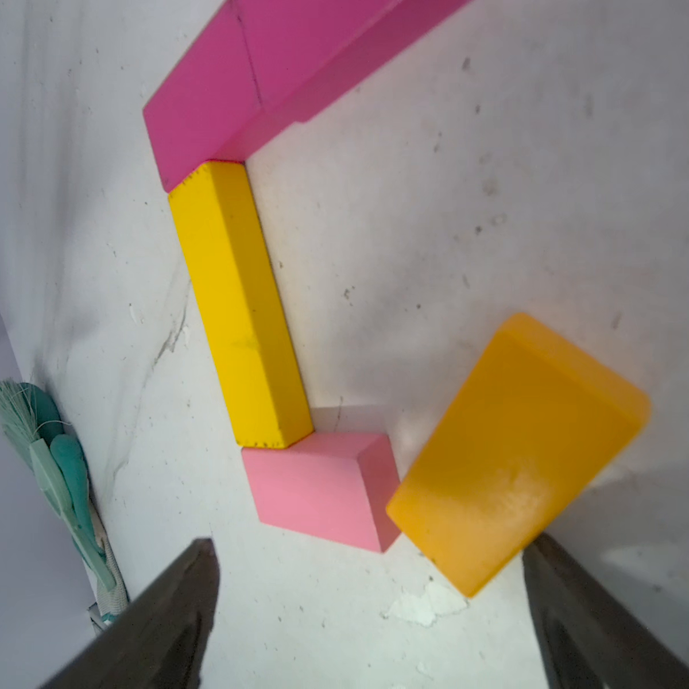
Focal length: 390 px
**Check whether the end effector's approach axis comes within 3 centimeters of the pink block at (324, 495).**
Yes

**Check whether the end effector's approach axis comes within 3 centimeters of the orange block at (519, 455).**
No

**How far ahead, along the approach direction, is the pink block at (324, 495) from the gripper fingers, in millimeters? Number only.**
27

